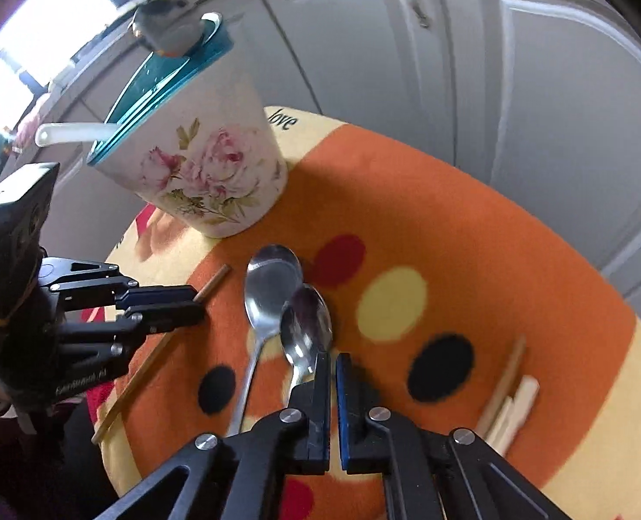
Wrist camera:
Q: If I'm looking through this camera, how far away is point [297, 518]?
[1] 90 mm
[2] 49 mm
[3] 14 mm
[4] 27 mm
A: [1]
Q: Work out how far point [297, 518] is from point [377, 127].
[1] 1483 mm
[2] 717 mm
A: [2]
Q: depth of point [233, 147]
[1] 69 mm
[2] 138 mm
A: [2]
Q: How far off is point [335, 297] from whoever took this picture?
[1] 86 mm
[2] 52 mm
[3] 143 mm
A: [3]
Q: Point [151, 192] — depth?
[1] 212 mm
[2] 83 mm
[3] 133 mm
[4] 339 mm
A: [3]
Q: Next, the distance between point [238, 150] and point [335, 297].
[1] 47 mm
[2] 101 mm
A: [2]
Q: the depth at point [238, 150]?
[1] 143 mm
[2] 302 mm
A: [1]
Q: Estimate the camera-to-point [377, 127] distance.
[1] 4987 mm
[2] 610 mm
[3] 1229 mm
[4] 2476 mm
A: [2]
